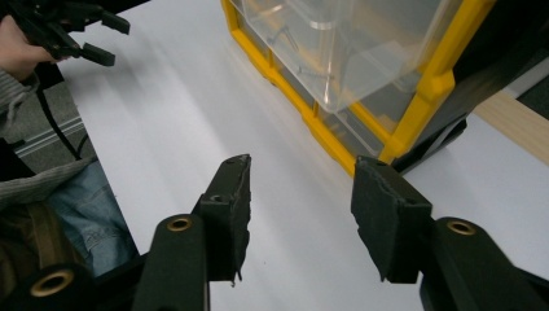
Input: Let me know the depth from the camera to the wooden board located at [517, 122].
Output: roughly 0.418 m
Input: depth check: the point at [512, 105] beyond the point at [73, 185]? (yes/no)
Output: no
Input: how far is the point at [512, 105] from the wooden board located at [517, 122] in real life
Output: roughly 0.033 m
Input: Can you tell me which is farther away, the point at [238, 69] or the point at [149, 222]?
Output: the point at [238, 69]
